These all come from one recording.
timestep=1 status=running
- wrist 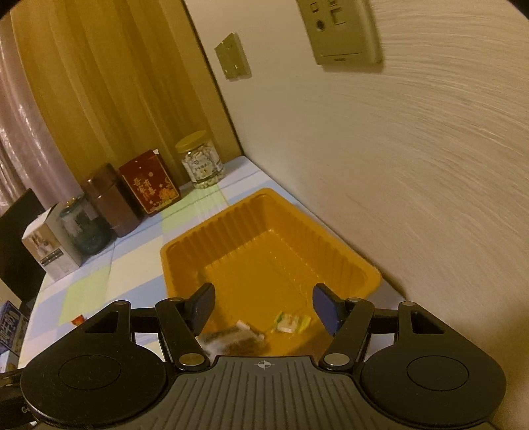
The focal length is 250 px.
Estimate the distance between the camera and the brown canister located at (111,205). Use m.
0.579
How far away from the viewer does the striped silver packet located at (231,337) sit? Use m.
0.246
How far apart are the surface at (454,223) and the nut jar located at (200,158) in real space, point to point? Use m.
0.587
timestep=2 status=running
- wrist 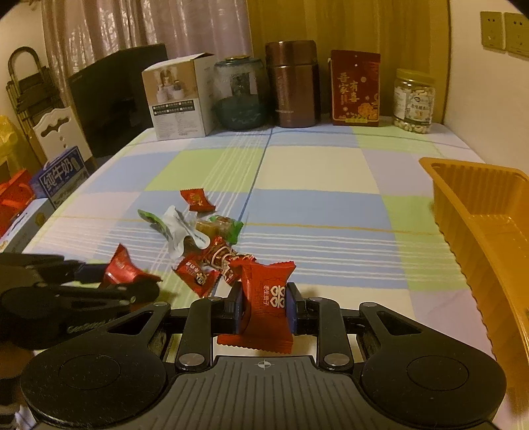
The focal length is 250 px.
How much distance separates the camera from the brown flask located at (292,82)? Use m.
0.440
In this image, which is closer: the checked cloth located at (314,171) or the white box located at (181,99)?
checked cloth
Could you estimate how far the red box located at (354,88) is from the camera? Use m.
0.427
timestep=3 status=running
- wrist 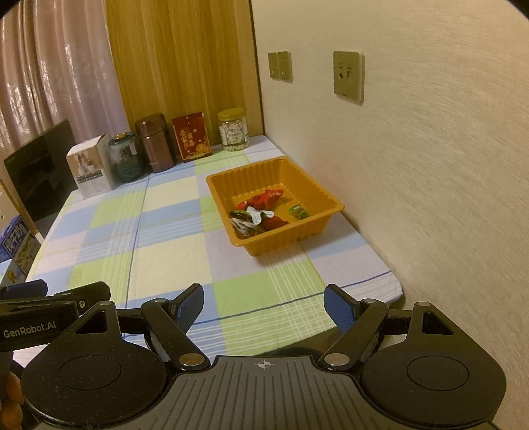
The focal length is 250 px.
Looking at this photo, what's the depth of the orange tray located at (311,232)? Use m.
0.469
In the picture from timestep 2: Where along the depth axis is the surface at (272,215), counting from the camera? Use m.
0.287
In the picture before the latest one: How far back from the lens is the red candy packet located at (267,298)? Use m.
0.130
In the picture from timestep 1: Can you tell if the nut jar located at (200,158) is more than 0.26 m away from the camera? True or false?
True.
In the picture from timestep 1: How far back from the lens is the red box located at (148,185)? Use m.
0.602
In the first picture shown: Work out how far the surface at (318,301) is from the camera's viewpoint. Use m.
0.116
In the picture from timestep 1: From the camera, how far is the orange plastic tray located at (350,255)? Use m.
0.258
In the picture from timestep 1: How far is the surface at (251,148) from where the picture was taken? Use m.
0.664
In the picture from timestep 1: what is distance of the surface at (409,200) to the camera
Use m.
0.190
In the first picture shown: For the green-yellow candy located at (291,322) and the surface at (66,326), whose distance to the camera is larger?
surface at (66,326)
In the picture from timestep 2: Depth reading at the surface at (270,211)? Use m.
0.294
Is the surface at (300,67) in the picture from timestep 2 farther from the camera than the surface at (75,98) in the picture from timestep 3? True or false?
False.
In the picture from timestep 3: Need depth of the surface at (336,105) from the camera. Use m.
0.420
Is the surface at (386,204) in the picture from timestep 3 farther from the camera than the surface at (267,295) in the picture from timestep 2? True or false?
True.
